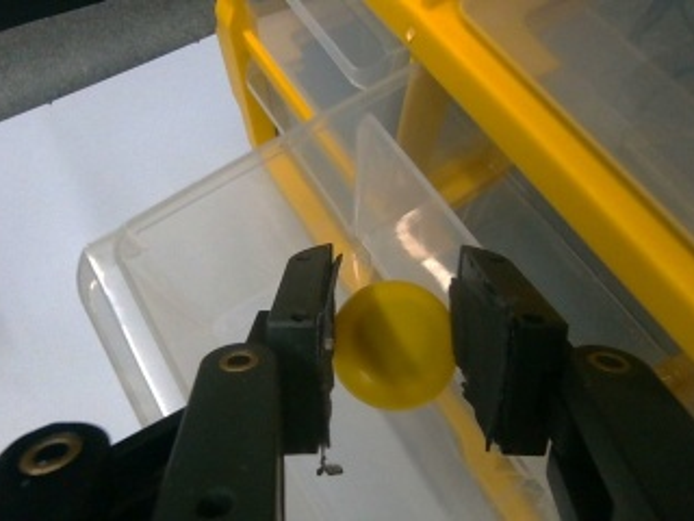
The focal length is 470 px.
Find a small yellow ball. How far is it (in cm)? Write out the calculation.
Position in the image: (393, 346)
Opposite edges: (394, 281), (394, 409)
Span in pixels = 409 - 281 = 128 px
Real span ~ 2.3 cm
Distance from the camera = focal length * real span / span in pixels = 470 * 2.3 / 128 = 8.4 cm
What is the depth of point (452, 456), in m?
0.269
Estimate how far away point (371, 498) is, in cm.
26.0
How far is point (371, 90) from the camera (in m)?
0.116
